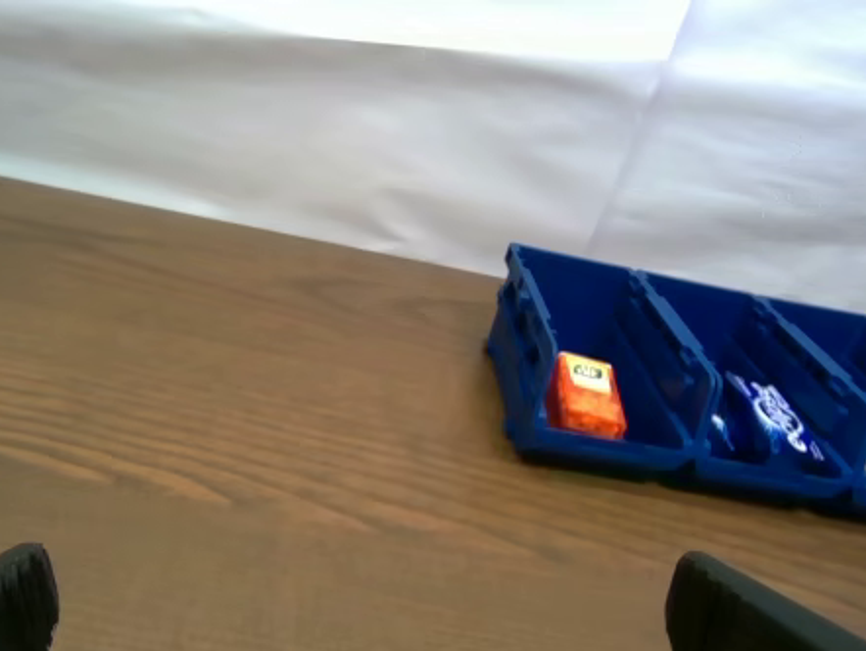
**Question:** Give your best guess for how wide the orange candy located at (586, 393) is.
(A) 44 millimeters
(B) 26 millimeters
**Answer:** A

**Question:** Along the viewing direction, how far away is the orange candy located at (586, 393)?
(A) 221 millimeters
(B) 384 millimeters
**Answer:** B

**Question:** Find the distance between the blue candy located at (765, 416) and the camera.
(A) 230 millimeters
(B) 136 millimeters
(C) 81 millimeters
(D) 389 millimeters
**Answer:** D

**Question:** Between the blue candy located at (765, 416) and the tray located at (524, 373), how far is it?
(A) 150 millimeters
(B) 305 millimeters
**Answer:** A

